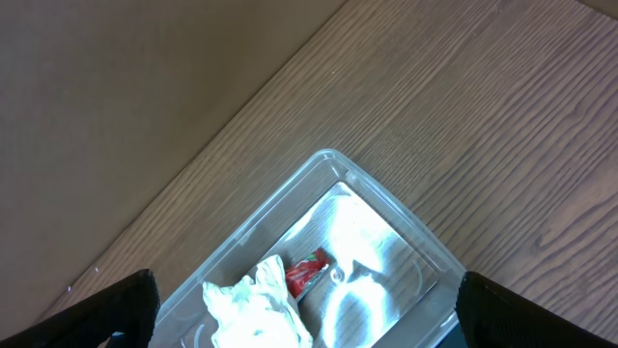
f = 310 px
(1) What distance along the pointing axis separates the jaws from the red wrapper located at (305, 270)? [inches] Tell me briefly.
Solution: It's 8.2in.
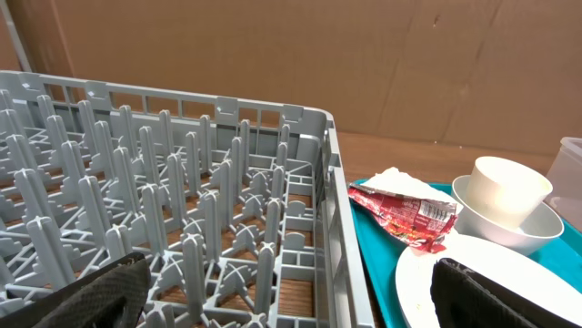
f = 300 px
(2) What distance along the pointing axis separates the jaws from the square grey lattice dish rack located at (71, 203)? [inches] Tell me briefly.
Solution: It's 8.5in.
